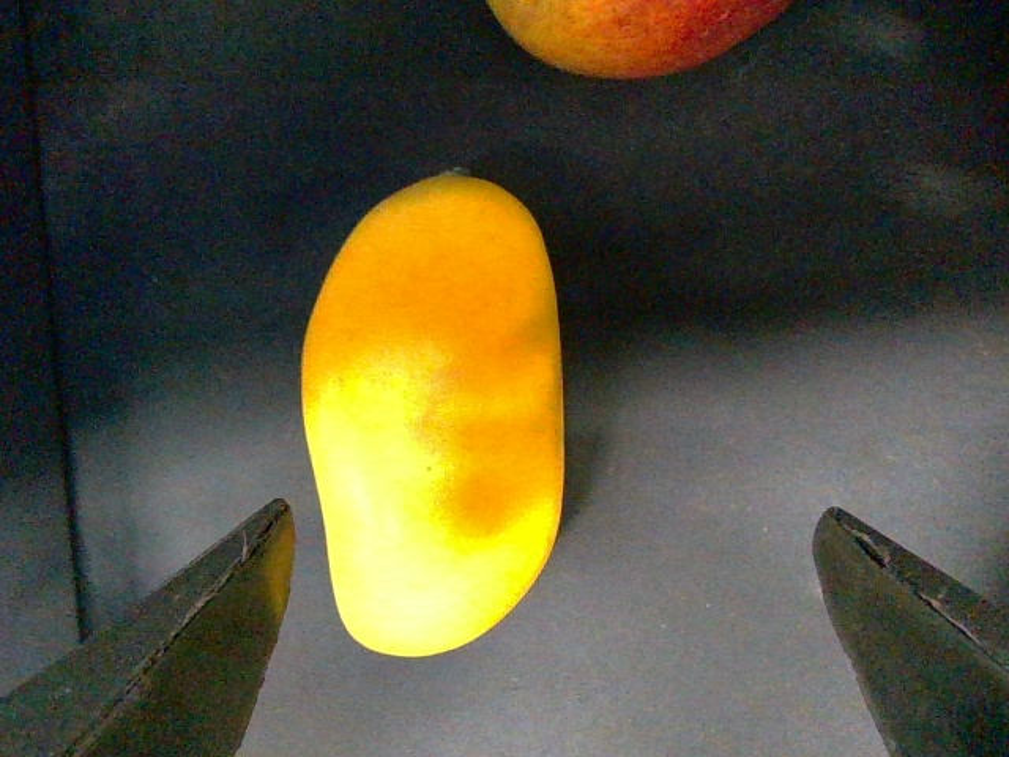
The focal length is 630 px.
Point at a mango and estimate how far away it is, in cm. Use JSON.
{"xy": [434, 417], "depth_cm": 12.3}
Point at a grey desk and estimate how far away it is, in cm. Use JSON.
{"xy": [741, 475], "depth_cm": 16.2}
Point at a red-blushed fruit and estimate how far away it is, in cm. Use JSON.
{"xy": [631, 29], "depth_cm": 12.9}
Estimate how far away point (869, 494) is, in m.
0.154
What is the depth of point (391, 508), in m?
0.126
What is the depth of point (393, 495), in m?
0.126
